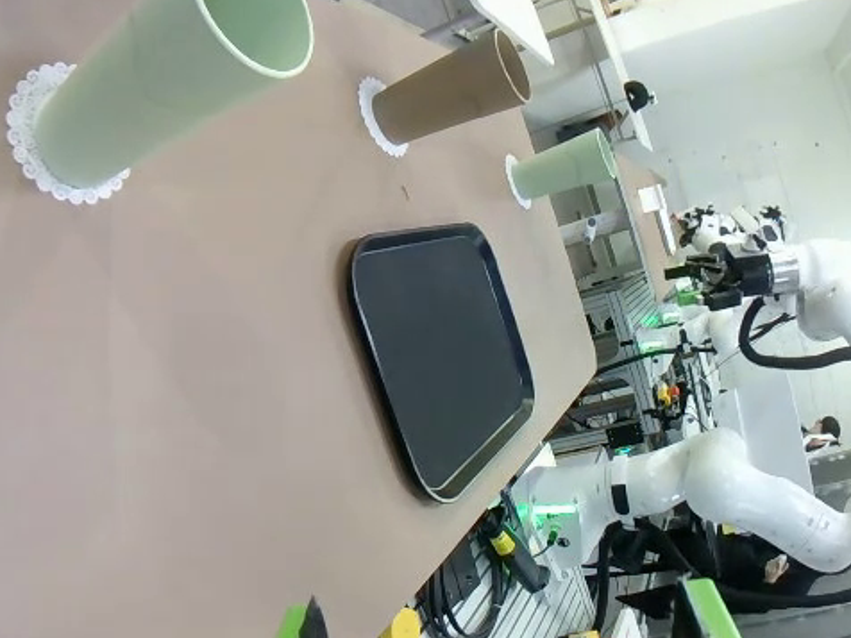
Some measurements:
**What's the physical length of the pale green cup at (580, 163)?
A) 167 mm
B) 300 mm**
A)

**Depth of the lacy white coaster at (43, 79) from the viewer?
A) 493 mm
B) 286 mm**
B)

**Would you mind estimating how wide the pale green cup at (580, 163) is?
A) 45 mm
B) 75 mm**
B)

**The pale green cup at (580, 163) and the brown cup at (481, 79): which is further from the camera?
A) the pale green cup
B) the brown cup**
A)

